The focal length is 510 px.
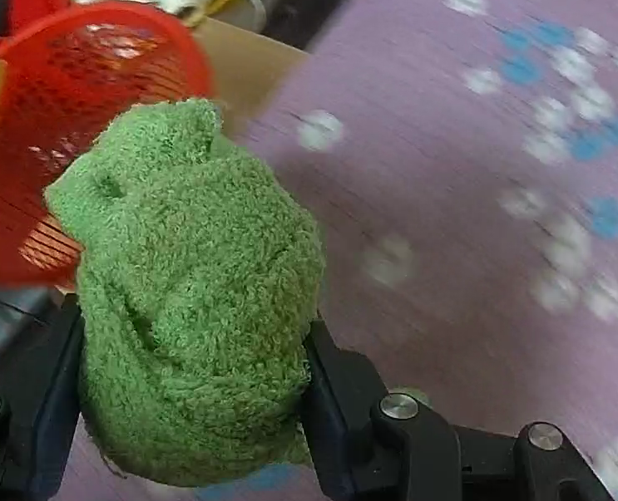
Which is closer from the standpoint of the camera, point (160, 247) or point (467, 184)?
point (160, 247)

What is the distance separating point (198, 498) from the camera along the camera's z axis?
0.21 m

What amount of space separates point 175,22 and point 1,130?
170 millimetres

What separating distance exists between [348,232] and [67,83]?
9.85 inches

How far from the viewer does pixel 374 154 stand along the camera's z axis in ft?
0.88

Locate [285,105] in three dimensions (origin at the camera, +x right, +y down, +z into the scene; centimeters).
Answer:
(-1.2, -8.3, 28.7)

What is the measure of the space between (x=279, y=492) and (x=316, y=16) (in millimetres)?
820

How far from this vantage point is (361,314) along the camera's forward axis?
0.24 m

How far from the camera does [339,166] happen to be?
267 mm

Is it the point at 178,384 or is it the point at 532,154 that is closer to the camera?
the point at 178,384

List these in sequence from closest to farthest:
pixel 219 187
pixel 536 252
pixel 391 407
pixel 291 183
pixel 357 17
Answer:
pixel 391 407 → pixel 219 187 → pixel 536 252 → pixel 291 183 → pixel 357 17

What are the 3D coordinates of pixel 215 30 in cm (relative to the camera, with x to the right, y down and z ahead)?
(-9.5, -23.9, 51.2)

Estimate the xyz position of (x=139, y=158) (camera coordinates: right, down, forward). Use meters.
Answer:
(-0.038, -0.021, 0.110)

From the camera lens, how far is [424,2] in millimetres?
299

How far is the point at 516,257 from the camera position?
23.6 centimetres

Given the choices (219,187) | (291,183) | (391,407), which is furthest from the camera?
(291,183)

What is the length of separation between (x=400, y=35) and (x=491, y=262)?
0.15m

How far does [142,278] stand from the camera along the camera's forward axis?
0.302 feet

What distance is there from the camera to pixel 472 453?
7.9cm

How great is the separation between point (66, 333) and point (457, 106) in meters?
0.24

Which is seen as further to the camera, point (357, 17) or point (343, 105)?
point (357, 17)

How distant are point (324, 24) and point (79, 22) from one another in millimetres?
659

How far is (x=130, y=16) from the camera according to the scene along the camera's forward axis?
29.4 centimetres
